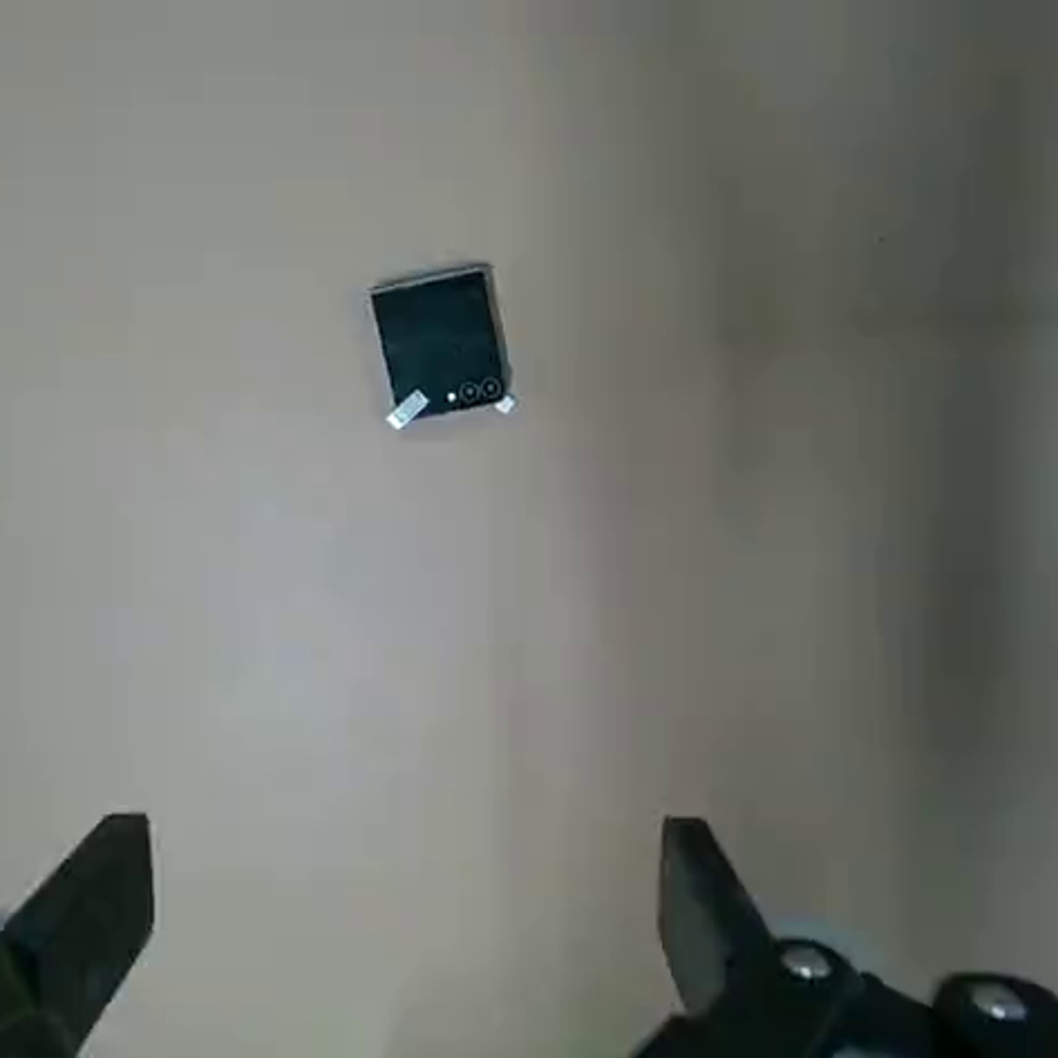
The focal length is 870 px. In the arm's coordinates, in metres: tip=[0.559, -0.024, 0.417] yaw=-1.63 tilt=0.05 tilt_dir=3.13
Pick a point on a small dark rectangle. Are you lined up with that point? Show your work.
Small dark rectangle: at (441, 336)
Where the gripper would land: (454, 514)
Gap right in the image ≈ -0.007 m
Gap up in the image ≈ 0.113 m
Image right, in the arm's axes = (cos(yaw), sin(yaw)) = (cos(-1.63), sin(-1.63)) = (-0.059, -0.998)
Image up, in the arm's axes = (-sin(yaw), cos(yaw)) = (0.998, -0.059)
Move = gap right × image right + gap up × image up = -0.007 × (-0.059, -0.998) + 0.113 × (0.998, -0.059) = (0.113, 0.000) m
Goal = tip + move = (0.559, -0.024) + (0.113, 0.000) = (0.672, -0.024) m
Length of the move = √(0.113² + 0.000²) = 0.113 m
Lined up (within 0.02 m)? 0.113 ≥ 0.02, so no
